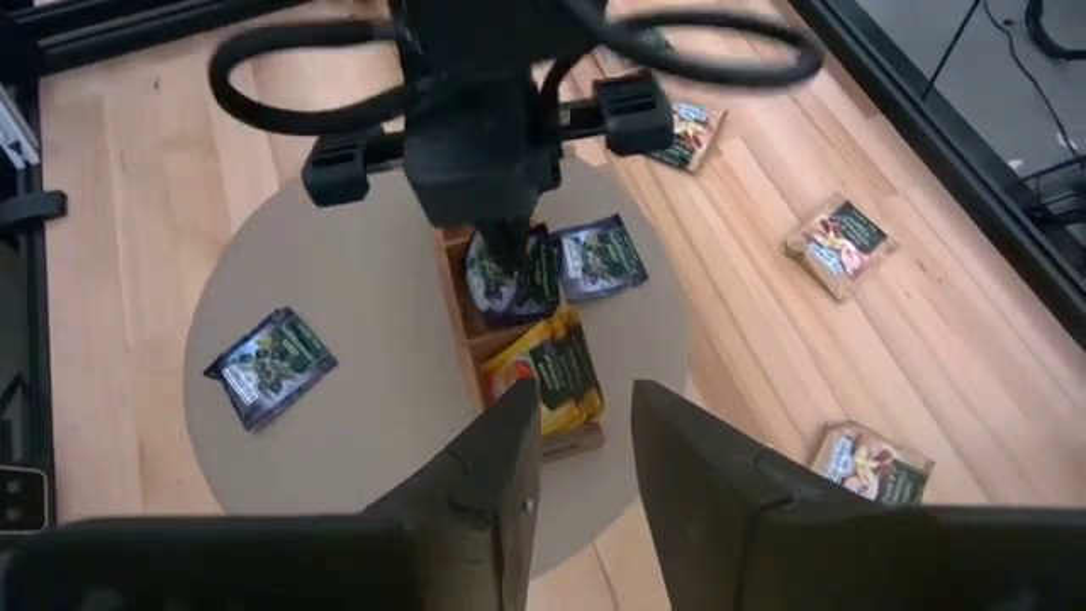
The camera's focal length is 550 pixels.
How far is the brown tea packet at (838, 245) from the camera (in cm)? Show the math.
Actual span ≈ 6.1 cm
Opposite edges: (810, 219), (869, 272)
Span in pixels = √((869 - 810)² + (272 - 219)²) = 79 px
Distance = focal length × actual span / span in pixels = 550 × 6.1 / 79 = 42.5 cm
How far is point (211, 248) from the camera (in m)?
0.453
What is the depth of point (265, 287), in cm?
43.5
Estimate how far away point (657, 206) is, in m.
0.459
